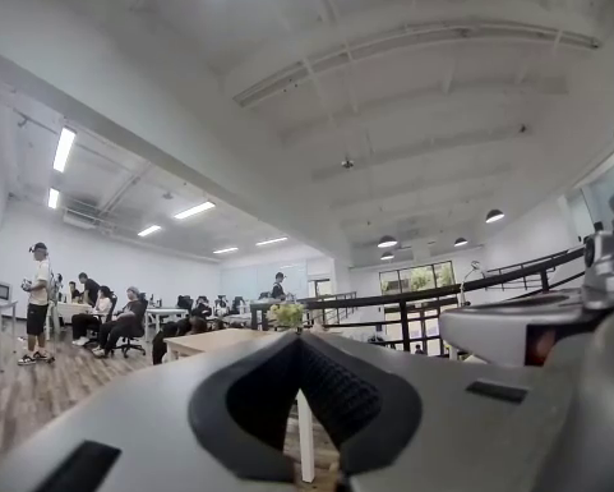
Pixel (203, 271) and the flowers at (286, 315): distance in m?
Answer:
6.24
For this photo, is pixel (317, 277) or pixel (332, 86) closer to the camera?
Answer:
pixel (332, 86)
Given 1.3 m, is pixel (253, 184) nearer the camera than that?
Answer:
no
Estimate the camera's range to the flowers at (286, 315). In m, please.
Answer:
0.97
How much is the distance from pixel (317, 277) to pixel (193, 237) in m?
Answer:
4.27
Find the depth of pixel (123, 345). In m, please.
Answer:
2.23
